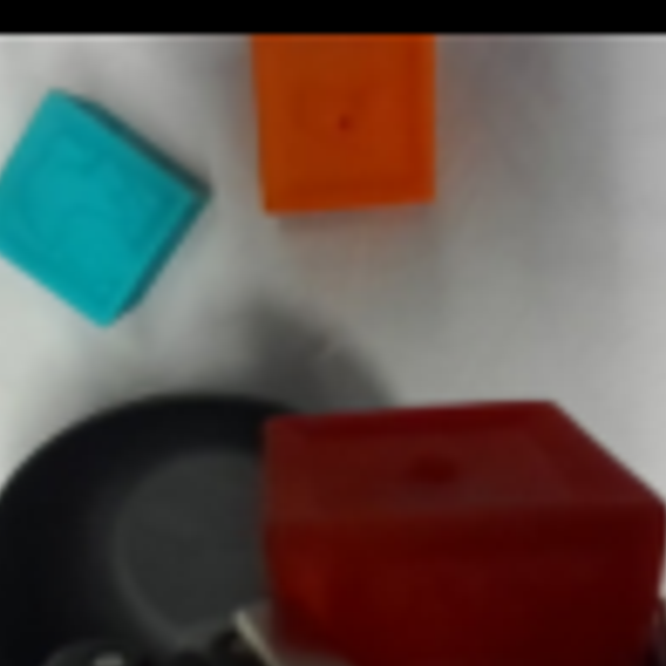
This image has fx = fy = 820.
the spot at pixel (x=316, y=540) z distance from camera (inches) ... 4.0
red cube (x, y) ... (x=465, y=553)
orange cube position in the image ... (x=343, y=118)
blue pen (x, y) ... Can't see any blue pen
3D dist the spot at pixel (x=458, y=105) to the black bowl @ (x=125, y=553) (inches) ... 8.6
deeper object, the spot at pixel (x=200, y=125) vs the spot at pixel (x=349, y=84) ... spot at pixel (x=200, y=125)
